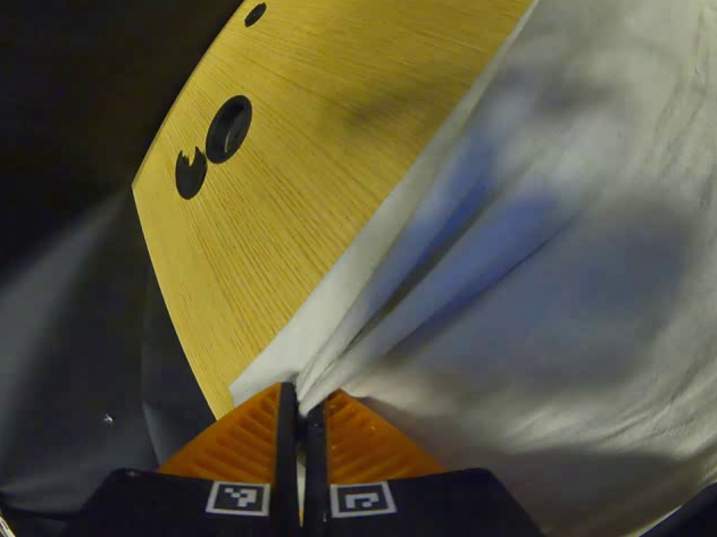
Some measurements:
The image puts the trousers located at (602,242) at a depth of 10.1cm.
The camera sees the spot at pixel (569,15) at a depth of 10.0cm.
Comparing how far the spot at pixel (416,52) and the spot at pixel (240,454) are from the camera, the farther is the spot at pixel (416,52).
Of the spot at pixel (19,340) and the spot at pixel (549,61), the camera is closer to the spot at pixel (549,61).
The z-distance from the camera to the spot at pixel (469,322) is 12.4cm.
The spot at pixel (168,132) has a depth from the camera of 32.0cm.
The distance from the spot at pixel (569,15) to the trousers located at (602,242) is 11.1cm.
